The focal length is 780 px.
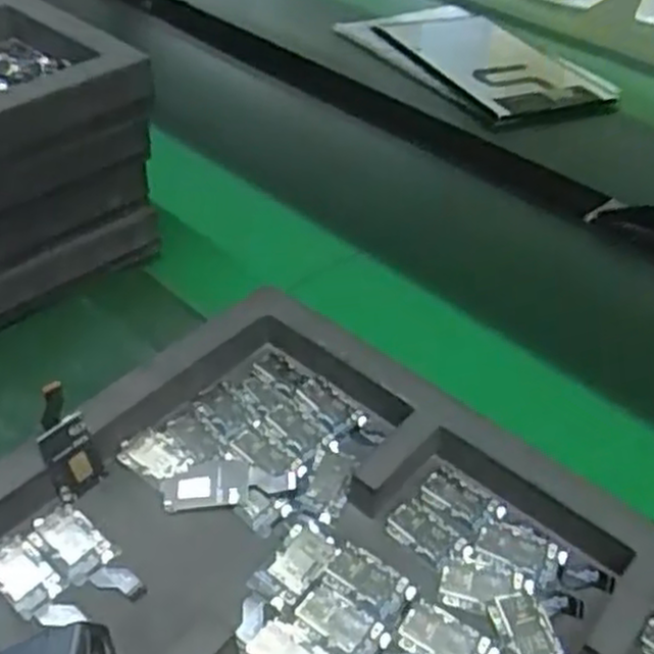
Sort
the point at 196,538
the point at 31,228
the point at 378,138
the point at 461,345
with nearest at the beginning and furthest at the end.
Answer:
the point at 196,538
the point at 31,228
the point at 461,345
the point at 378,138

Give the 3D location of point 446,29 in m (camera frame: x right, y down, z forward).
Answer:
(0.142, -0.355, 0.909)

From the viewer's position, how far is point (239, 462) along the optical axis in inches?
14.73

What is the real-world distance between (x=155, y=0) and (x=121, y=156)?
1.669ft

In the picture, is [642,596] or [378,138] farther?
[378,138]

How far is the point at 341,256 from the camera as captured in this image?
0.55 meters

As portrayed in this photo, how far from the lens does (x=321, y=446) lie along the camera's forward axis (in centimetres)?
38.9

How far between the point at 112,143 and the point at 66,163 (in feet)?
0.10

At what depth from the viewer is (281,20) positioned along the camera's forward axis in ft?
3.75

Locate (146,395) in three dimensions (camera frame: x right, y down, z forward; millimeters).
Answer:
(-88, 33, 386)

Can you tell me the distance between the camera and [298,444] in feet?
1.27

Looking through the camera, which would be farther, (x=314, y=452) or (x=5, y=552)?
(x=314, y=452)

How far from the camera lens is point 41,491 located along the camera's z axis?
1.159 ft

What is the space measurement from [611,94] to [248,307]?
53.8 centimetres

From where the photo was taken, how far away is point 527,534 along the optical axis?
0.35 meters

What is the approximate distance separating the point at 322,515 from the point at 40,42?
1.101 feet

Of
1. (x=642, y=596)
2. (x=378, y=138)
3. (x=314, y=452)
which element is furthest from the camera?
(x=378, y=138)

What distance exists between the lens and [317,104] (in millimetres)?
756

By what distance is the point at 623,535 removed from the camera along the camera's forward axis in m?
0.33

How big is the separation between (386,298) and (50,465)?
0.826ft

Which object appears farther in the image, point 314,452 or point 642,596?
point 314,452

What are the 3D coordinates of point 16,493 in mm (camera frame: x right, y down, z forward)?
(-135, 72, 346)

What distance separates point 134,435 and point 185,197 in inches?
9.34
